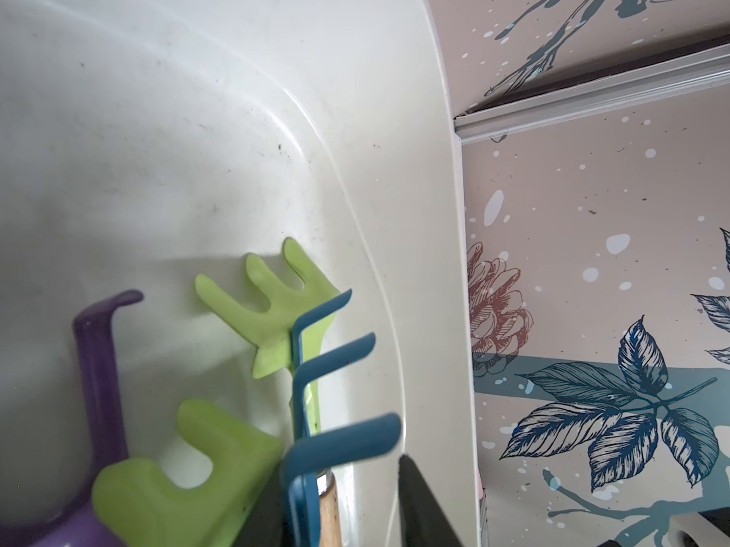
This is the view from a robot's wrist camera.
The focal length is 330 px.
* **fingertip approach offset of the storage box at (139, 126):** 6cm
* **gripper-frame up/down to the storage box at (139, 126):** Up by 8cm
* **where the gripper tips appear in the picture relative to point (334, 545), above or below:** Above
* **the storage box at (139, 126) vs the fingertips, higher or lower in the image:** Higher
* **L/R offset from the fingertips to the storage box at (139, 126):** Left by 7cm
